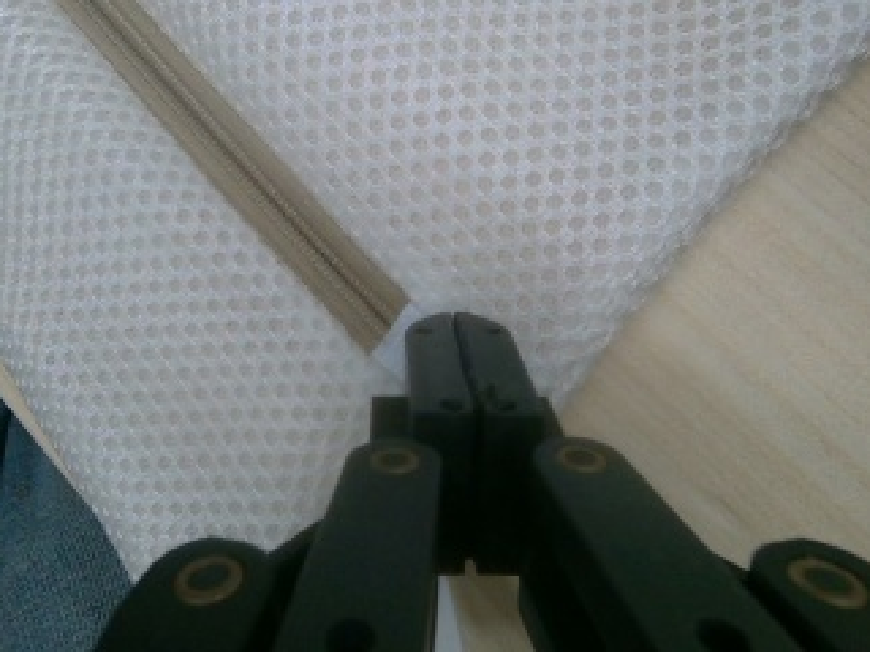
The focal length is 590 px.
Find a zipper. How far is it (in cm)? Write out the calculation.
Pixel: (232, 164)
Opposite edges: (211, 179), (258, 137)
Apparent size = sqrt((258 - 211)^2 + (179 - 137)^2) = 63 px
True size ≈ 1.3 cm
Distance from the camera = focal length * true size / apparent size = 590 * 1.3 / 63 = 12.2 cm
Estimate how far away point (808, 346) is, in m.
0.101
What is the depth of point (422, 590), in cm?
5.0
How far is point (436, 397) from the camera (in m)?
0.074
